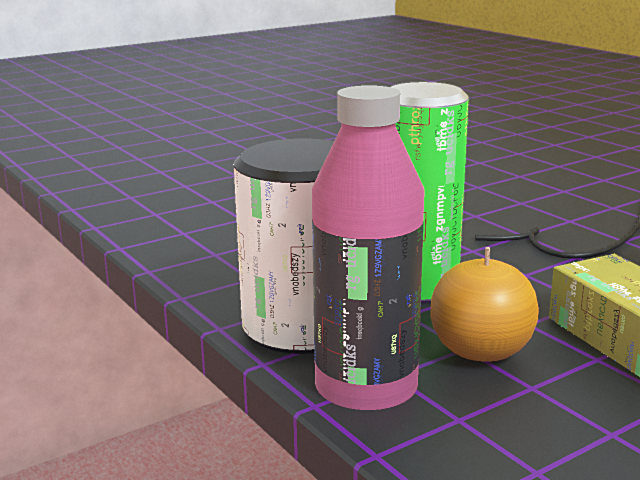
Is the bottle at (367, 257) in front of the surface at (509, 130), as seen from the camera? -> yes
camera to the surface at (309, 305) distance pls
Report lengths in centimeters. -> 49.1
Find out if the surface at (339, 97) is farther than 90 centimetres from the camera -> no
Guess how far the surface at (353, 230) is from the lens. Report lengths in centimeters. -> 41.6
